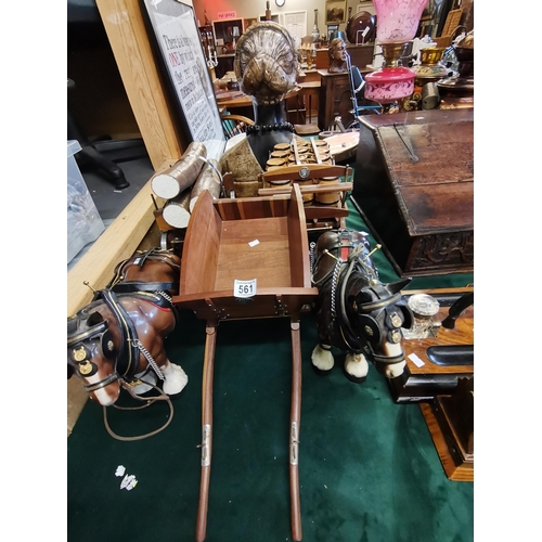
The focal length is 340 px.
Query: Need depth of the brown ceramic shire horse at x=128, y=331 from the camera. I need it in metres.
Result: 0.392
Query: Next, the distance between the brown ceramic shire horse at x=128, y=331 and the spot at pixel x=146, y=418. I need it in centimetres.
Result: 16.8
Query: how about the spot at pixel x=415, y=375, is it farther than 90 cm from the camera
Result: no
